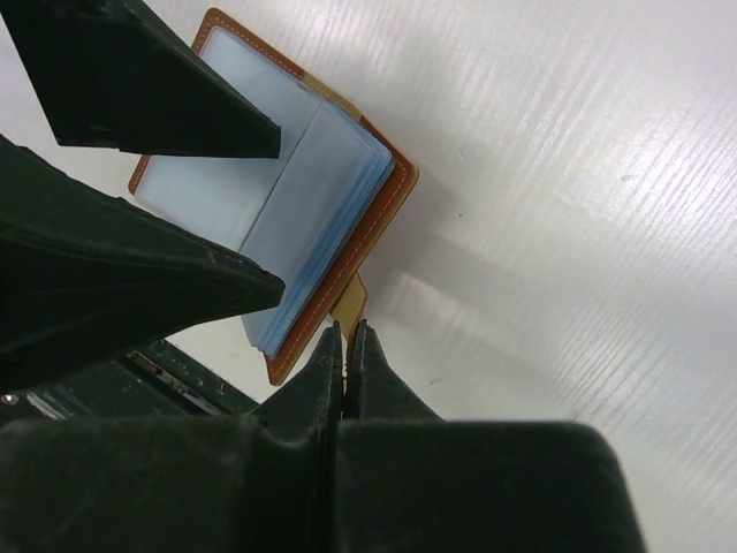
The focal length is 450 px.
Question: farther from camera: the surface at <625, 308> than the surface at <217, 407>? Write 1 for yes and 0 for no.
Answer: 0

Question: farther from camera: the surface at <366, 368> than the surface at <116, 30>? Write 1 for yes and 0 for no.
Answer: 0

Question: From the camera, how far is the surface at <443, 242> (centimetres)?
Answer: about 20.2 cm

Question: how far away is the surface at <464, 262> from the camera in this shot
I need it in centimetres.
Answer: about 20.1 cm

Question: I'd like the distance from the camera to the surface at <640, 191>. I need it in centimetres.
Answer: about 17.4 cm

